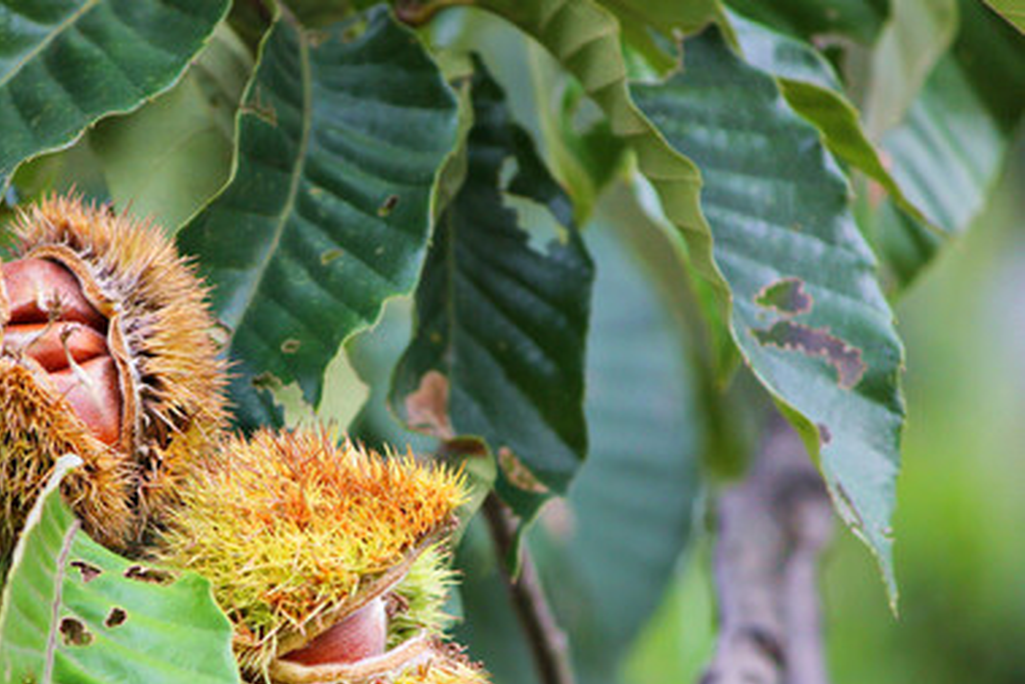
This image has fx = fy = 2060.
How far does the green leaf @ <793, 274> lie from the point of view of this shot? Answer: 44.6 cm.
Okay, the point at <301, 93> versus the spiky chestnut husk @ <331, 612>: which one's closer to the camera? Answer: The spiky chestnut husk @ <331, 612>.
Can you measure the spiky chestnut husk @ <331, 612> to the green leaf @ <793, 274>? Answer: 14.9 cm.
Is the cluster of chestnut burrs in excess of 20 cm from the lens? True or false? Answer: True.
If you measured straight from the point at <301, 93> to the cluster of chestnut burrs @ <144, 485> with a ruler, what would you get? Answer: 12.0 cm.
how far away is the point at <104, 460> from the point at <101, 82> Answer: 9.2 cm.
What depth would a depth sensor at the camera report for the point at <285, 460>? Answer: 37.3 cm.
